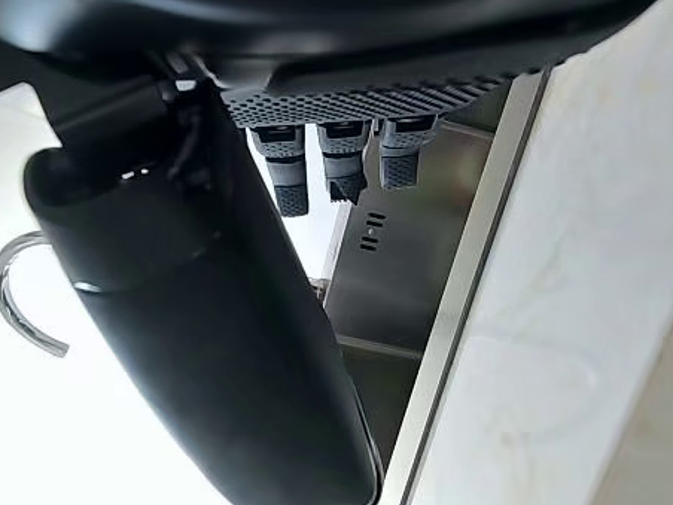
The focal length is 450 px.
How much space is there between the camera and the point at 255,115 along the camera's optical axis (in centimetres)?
9.2

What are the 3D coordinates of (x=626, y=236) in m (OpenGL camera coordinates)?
(0.088, 0.005, -0.151)

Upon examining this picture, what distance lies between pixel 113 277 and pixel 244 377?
0.027 m

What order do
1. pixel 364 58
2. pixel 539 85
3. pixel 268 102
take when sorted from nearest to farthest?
pixel 364 58 < pixel 268 102 < pixel 539 85

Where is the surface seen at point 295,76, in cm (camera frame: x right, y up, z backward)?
(-0.6, 2.5, -6.2)

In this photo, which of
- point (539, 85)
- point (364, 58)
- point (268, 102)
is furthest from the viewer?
point (539, 85)

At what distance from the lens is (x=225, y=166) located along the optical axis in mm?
62

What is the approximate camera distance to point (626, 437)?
149 millimetres

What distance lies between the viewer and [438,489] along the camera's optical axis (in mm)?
228

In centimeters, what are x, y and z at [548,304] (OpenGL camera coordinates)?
(7.7, -1.9, -17.9)

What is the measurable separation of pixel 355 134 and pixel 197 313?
0.332 ft

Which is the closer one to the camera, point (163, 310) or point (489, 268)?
point (163, 310)

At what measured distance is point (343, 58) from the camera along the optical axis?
5.9 cm

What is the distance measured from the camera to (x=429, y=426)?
25.6cm

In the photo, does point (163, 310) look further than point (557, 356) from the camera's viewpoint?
No

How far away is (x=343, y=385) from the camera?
88 millimetres

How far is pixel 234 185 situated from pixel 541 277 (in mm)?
158

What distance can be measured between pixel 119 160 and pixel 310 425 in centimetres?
5.7

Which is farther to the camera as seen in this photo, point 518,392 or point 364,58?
point 518,392

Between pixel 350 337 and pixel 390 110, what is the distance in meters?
0.471

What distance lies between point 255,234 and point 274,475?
4.9 cm

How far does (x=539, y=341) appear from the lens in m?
0.178

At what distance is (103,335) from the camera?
7.0 cm
